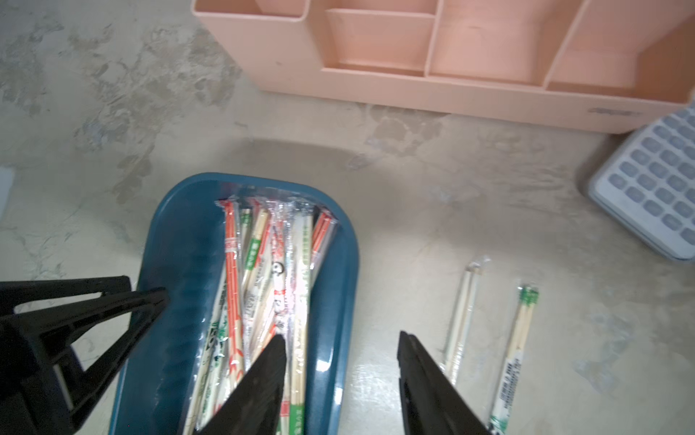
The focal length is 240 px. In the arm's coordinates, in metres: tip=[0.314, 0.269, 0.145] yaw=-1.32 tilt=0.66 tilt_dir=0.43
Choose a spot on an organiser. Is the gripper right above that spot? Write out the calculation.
Organiser: at (413, 86)
Going straight down, the gripper lands at: (363, 303)
Offset right in the image ≈ 0.044 m
Offset up in the image ≈ 0.162 m
Image right, in the arm's axes = (cos(yaw), sin(yaw)) = (cos(-1.32), sin(-1.32)) = (0.248, -0.969)
Image up, in the arm's axes = (-sin(yaw), cos(yaw)) = (0.969, 0.248)
Move = offset right · image right + offset up · image up = 0.044 · (0.248, -0.969) + 0.162 · (0.969, 0.248) = (0.168, -0.002) m
New position = tip + move = (0.314, 0.269) + (0.168, -0.002) = (0.482, 0.267) m
Distance to move = √(0.168² + (-0.002)²) = 0.168 m
Lined up (within 0.02 m)? 0.168 ≥ 0.02, so no
